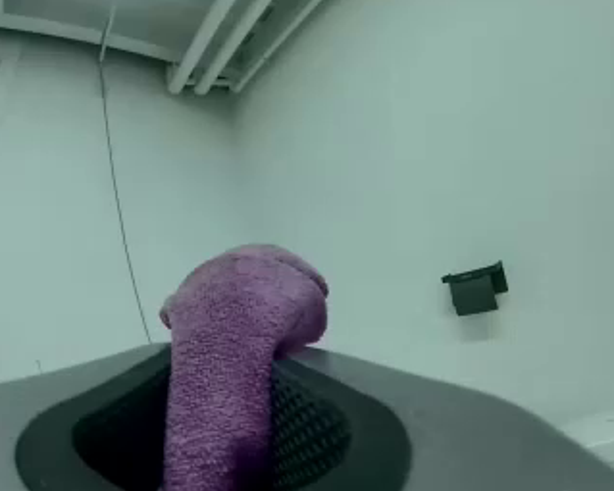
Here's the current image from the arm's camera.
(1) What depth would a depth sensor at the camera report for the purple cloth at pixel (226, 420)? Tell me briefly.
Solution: From the viewpoint of this photo, the purple cloth at pixel (226, 420) is 8.2 centimetres away.
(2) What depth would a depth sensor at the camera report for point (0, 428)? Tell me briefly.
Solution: From the viewpoint of this photo, point (0, 428) is 3.7 centimetres away.
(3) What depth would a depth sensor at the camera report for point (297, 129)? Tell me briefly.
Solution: From the viewpoint of this photo, point (297, 129) is 153.0 centimetres away.
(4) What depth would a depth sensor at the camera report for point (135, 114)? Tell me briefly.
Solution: From the viewpoint of this photo, point (135, 114) is 140.3 centimetres away.
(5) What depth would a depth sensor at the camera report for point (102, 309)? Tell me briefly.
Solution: From the viewpoint of this photo, point (102, 309) is 111.1 centimetres away.
